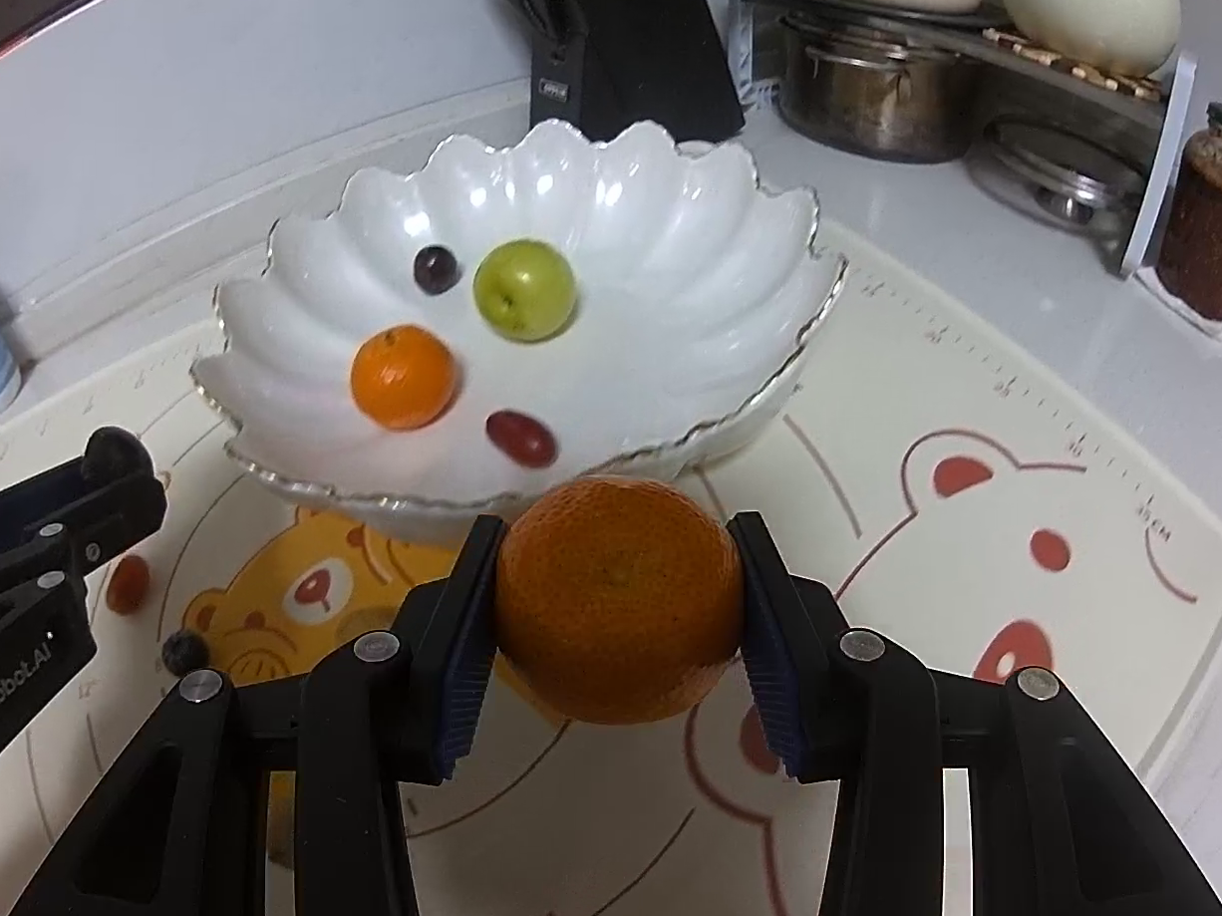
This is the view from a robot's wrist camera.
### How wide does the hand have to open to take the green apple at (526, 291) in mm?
48 millimeters

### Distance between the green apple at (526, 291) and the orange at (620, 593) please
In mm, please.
203 millimeters

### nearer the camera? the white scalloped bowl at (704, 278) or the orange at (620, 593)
the orange

